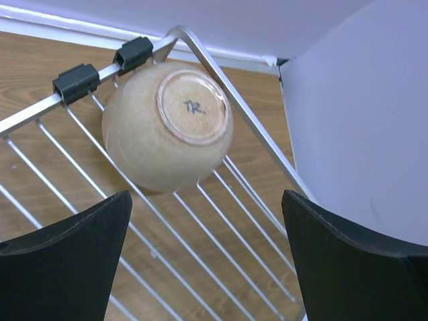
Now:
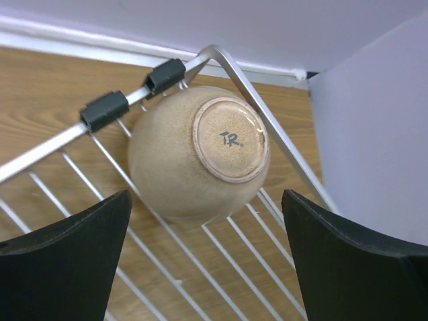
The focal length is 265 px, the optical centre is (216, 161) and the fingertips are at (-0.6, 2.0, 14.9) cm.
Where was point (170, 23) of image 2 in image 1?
[141, 8]
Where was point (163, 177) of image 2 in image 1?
[133, 142]
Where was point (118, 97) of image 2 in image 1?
[89, 70]
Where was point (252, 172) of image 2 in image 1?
[214, 136]
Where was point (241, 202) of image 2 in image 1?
[206, 165]
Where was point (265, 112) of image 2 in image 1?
[232, 91]
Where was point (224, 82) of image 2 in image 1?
[192, 63]
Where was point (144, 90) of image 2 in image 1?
[115, 66]
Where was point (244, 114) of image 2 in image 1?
[205, 85]
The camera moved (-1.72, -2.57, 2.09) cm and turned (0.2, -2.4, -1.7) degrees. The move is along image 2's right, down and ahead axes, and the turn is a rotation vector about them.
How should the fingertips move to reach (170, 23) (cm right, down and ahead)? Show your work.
Same point in image 1: (141, 8)
Lens distortion: small
Corrected for the turn = (141, 8) rotated by (-0.2, 2.4, 1.7) degrees = (157, 9)
Disparity in y = 9 - 23 = -14 px
Pixels from centre = 9 - 161 = -152 px
Depth = (focal length · move down - pixels from centre · move ahead) / disparity = (265 · (-2.57) - (-152) · 2.09) / (-14) = (-681.05 - (-317.68)) / (-14) = -363.37 / (-14) = 26.0 cm
Right of the camera ≈ -4.5 cm
Down from the camera ≈ -13.8 cm
From the fingertips = (right, down, depth) - fingertips = (-4.5, -13.8, 26.0) - (-0.6, 2.0, 14.9) = (-3.9, -15.8, 11.1) cm
Between the fingers? no
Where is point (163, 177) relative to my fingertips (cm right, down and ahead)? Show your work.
Same point in image 1: (133, 142)
Lens distortion: small
Corrected for the turn = (133, 142) rotated by (-0.2, 2.4, 1.7) degrees = (146, 141)
Disparity in y = 141 - 177 = -36 px
Pixels from centre = 141 - 161 = -20 px
Depth = (focal length · move down - pixels from centre · move ahead) / disparity = (265 · (-2.57) - (-20) · 2.09) / (-36) = (-681.05 - (-41.8)) / (-36) = -639.25 / (-36) = 17.8 cm
Right of the camera = (x - centre x) · depth / focal length = (163 - 216) · 17.8 / 265 = -3.6 cm
Down from the camera = (y - centre y) · depth / focal length = (177 - 161) · 17.8 / 265 = 1.1 cm
From the fingertips = (right, down, depth) - fingertips = (-3.6, 1.1, 17.8) - (-0.6, 2.0, 14.9) = (-3.0, -0.9, 2.9) cm
Between the fingers? no
